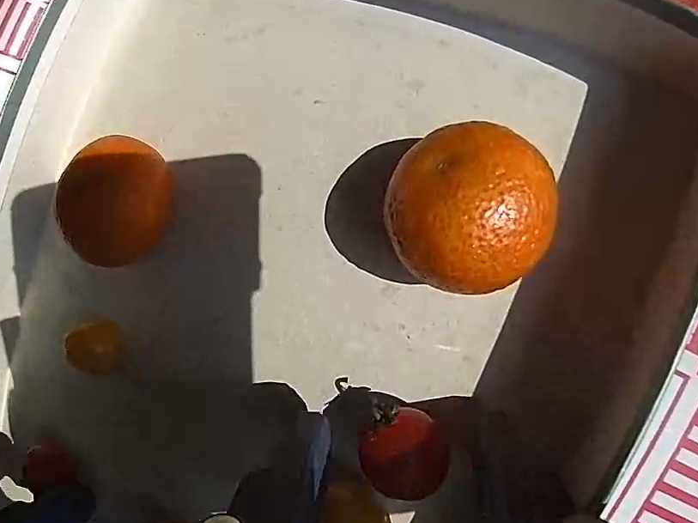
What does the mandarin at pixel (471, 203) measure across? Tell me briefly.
3.6 cm
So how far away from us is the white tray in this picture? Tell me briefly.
Depth: 14.9 cm.
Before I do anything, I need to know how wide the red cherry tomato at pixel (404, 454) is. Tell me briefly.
Around 2.1 cm, I'd say.
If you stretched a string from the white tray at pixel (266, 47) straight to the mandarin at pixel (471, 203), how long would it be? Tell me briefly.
They're about 9.6 cm apart.
